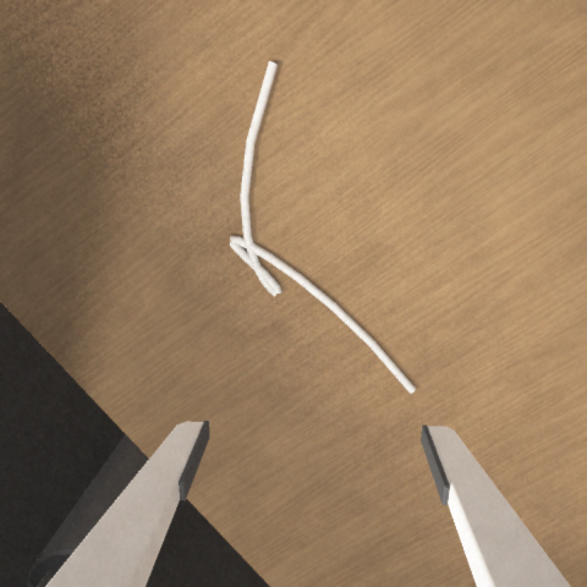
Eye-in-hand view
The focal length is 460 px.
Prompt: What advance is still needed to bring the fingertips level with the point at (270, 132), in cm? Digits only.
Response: 29.0

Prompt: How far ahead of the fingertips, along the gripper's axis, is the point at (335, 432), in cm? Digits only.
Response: 28.2

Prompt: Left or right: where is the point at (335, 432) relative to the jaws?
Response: right

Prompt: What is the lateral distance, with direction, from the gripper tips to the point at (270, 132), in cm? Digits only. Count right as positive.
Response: -3.8

